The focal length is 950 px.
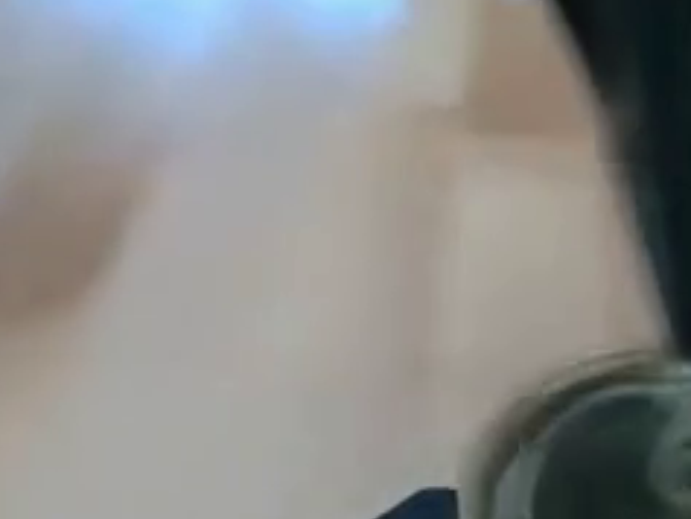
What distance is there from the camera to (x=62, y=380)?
250 millimetres

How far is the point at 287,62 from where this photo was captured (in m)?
0.351

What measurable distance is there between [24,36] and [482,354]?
0.734 feet

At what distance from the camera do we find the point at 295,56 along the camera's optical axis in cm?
35.4

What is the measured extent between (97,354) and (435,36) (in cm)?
17.4

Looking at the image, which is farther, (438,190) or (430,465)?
(438,190)

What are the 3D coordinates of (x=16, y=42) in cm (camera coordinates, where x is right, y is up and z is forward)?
(-11.1, 7.4, 37.4)

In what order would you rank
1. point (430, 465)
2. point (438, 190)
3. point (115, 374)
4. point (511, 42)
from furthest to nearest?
point (511, 42) → point (438, 190) → point (115, 374) → point (430, 465)

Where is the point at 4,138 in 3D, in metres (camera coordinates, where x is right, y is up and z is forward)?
(-0.103, 0.036, 0.331)

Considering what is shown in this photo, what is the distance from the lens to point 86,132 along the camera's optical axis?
32.8 centimetres

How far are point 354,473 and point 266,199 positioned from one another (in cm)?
10.5

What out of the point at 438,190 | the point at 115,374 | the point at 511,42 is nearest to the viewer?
the point at 115,374

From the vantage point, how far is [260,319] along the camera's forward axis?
0.845ft

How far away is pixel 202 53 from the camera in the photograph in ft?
1.180

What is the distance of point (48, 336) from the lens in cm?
26.2

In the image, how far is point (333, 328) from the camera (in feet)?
0.826

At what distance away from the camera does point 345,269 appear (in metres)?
0.268

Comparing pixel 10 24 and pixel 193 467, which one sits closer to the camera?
pixel 193 467

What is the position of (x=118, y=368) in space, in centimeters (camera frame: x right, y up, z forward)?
(-5.5, -2.8, 25.0)

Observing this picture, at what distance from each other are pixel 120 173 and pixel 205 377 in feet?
0.300

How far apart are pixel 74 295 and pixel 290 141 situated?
8.4 cm

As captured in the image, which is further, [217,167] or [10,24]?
[10,24]

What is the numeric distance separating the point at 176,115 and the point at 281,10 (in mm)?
72
